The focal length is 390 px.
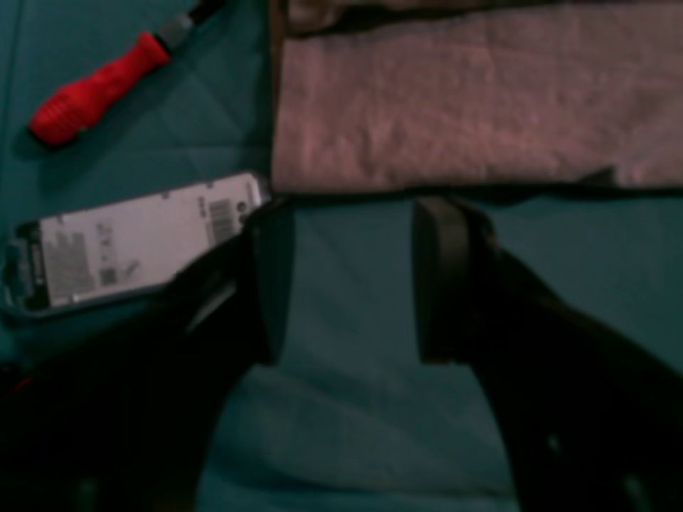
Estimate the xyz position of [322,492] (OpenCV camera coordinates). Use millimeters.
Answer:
(-9, 115, 187)

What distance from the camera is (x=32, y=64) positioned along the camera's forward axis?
0.754 feet

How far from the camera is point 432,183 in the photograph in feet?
0.640

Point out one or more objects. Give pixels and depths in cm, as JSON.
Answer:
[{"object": "red-handled screwdriver", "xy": [98, 89], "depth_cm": 21.2}, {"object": "flat labelled package", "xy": [137, 241], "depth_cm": 19.6}]

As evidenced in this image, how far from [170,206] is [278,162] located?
5.7 cm

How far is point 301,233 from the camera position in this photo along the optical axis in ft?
0.665

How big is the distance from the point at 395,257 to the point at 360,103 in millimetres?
83

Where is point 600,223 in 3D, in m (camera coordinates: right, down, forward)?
(0.130, -0.016, 0.184)

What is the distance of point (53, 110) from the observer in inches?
8.26

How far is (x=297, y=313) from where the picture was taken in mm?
198

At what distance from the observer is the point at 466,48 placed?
0.201 metres

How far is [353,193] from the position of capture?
20.1cm

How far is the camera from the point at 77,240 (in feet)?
0.656

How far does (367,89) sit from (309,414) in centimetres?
16.9

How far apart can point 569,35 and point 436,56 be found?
70mm
